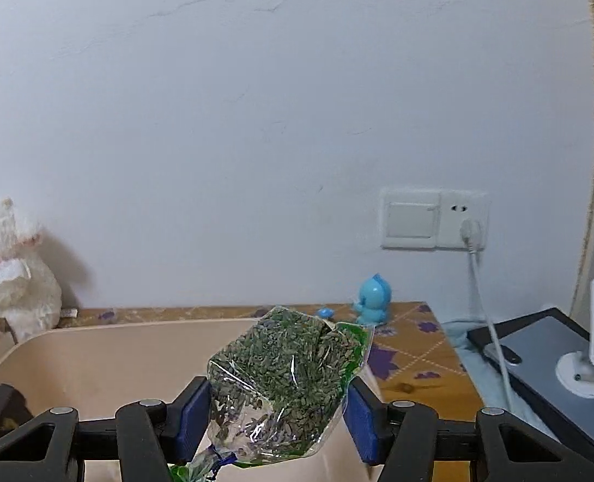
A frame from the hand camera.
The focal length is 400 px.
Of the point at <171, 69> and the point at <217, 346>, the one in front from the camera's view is the point at <217, 346>.
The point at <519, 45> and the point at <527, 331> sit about 0.449m from each other.
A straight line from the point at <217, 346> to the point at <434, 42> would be 0.493m long.
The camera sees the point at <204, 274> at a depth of 0.612m.
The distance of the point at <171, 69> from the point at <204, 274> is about 0.310m.
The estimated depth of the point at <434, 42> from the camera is 0.512m.
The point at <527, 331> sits 0.566m from the camera.
